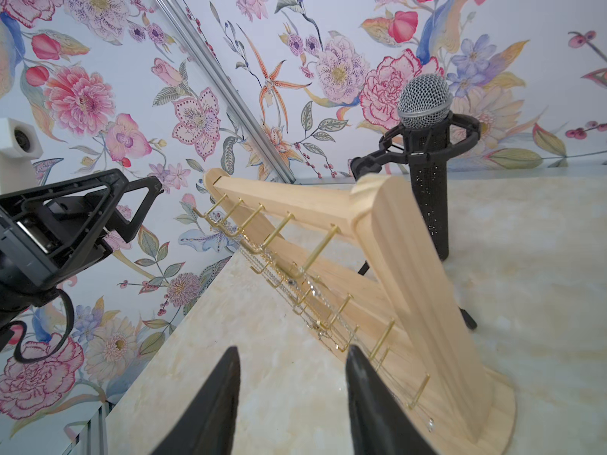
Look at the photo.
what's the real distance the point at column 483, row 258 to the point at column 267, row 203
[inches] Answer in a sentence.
The distance separating the point at column 483, row 258 and the point at column 267, row 203 is roughly 12.6 in.
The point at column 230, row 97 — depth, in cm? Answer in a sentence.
The estimated depth of the point at column 230, row 97 from the camera is 71.0 cm.
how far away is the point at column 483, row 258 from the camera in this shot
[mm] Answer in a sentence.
In camera coordinates, the point at column 483, row 258 has a depth of 351 mm.
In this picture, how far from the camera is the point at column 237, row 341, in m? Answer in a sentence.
The z-distance from the camera to the point at column 237, row 341 is 0.495 m.
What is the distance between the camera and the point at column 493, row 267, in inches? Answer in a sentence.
The point at column 493, row 267 lies at roughly 13.2 in from the camera.
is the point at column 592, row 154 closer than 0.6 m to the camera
yes
